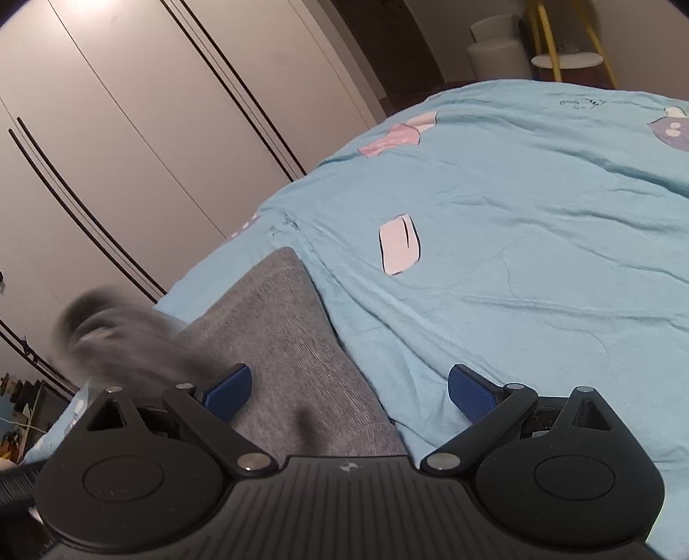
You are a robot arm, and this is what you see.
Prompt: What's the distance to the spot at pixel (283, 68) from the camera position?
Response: Around 1238 mm.

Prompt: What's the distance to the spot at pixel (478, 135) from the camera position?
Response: Around 366 mm.

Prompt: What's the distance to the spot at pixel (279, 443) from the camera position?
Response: Around 200 mm.

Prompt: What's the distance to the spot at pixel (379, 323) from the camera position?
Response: Around 267 mm.

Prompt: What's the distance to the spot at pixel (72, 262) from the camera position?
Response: Around 1171 mm.

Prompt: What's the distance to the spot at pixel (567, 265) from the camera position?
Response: Around 192 mm.

